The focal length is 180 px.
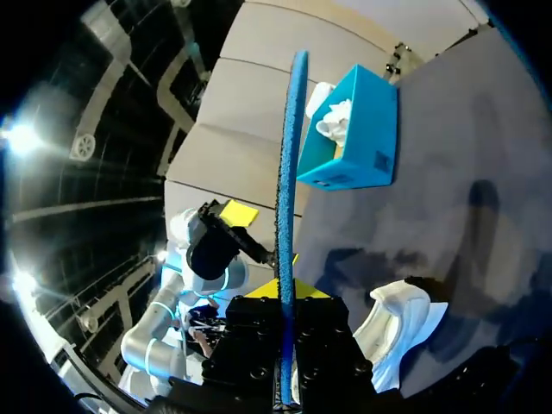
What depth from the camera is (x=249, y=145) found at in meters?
1.738

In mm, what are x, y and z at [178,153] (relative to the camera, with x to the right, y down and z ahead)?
(-1075, -574, 1493)

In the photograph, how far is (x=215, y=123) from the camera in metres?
1.666

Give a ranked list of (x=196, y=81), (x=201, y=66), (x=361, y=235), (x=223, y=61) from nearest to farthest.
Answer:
(x=361, y=235) < (x=223, y=61) < (x=201, y=66) < (x=196, y=81)

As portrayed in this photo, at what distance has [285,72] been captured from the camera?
1.498 m

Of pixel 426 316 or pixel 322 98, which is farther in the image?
pixel 322 98

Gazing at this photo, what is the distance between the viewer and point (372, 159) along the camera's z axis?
343 mm

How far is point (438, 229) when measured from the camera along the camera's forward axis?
0.219m

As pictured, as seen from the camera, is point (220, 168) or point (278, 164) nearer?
point (220, 168)

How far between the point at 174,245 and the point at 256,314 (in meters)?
2.214

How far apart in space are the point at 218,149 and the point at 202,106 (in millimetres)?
577

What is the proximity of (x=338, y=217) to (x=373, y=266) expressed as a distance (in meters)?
0.241

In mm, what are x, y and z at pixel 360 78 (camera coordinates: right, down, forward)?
(179, -329, 329)

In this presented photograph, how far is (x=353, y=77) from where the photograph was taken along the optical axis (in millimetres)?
379

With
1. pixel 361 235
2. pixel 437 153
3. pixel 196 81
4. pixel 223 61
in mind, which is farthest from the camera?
pixel 196 81

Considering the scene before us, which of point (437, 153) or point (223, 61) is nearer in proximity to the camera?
point (437, 153)

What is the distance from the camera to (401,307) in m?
0.157

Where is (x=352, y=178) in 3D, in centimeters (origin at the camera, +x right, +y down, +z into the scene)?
(15.8, -8.4, 42.3)

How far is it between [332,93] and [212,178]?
1.345m

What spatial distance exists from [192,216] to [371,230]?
390 mm

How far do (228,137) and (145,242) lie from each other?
4856mm

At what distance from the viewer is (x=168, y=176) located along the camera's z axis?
141.3 centimetres

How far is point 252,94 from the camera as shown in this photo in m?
1.573
